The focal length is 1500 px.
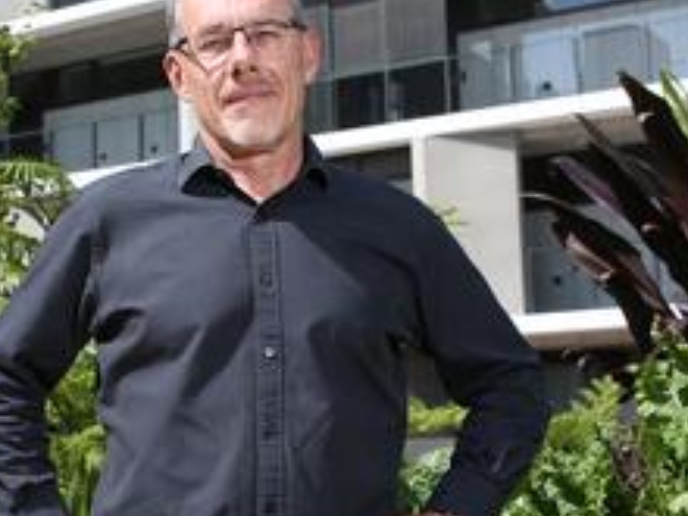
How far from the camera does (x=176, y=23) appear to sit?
2577 millimetres

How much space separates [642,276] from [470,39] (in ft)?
53.7

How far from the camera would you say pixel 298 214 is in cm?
255

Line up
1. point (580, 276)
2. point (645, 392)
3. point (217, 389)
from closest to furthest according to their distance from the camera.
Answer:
point (217, 389)
point (645, 392)
point (580, 276)

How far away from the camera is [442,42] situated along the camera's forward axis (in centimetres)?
2273

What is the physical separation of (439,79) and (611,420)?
58.8ft

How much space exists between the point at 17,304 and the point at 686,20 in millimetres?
19863

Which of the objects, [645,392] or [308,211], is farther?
[645,392]

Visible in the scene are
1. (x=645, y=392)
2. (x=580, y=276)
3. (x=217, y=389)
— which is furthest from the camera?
(x=580, y=276)

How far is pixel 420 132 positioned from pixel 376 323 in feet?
65.9

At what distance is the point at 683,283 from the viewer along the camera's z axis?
24.4 feet

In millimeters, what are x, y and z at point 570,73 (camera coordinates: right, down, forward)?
(3233, -2668, 21946)

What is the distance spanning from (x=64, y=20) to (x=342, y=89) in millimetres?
5535

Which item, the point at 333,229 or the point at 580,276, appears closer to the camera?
the point at 333,229

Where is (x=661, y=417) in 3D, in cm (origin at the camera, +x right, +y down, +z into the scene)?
(89, 44, 439)

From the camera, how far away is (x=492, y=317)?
8.80 ft

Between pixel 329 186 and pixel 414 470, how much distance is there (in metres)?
2.60

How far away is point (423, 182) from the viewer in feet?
73.0

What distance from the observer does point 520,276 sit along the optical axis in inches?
860

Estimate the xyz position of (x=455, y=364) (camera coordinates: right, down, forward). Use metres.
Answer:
(0.19, 0.18, 2.67)

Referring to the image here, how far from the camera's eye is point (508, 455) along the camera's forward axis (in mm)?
2643

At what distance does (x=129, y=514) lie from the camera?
2394mm
